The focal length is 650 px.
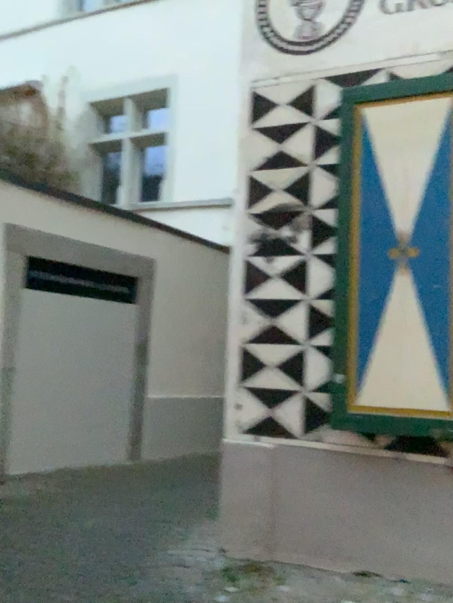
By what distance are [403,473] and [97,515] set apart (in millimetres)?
2074

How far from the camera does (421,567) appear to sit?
331 centimetres

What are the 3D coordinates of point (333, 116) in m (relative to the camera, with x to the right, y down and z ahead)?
(0.63, -1.08, 3.75)

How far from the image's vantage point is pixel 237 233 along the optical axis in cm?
404

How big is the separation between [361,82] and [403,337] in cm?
148

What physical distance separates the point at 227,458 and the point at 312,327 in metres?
0.92

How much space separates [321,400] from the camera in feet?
12.0

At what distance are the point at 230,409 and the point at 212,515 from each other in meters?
1.03

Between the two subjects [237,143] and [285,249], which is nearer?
[285,249]

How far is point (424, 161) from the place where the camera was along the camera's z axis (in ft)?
11.3

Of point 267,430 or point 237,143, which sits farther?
point 237,143

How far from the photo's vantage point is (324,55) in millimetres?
3841

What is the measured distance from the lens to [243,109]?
13.4 feet

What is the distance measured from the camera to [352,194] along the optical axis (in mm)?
3587

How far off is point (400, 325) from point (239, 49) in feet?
6.82

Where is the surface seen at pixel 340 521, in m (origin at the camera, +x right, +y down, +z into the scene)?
(0.62, 1.20, 3.56)

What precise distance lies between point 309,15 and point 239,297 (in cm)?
177

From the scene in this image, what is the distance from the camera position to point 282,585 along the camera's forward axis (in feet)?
10.9

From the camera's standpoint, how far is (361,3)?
3.75 metres

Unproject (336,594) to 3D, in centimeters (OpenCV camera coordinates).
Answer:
(54, 143, 319)
